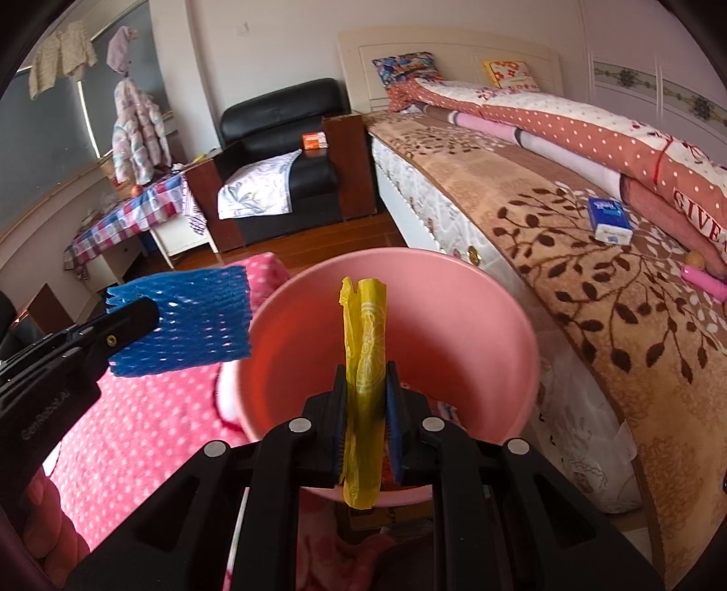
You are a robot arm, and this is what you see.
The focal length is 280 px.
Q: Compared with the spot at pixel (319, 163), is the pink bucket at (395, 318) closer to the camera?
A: yes
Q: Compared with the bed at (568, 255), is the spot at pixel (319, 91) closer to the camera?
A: no
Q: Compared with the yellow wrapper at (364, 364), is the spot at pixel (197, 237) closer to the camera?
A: no
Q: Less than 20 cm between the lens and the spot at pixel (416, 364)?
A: no
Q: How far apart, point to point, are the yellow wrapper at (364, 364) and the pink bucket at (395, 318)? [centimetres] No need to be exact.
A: 20
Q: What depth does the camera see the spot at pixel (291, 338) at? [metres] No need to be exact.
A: 0.26
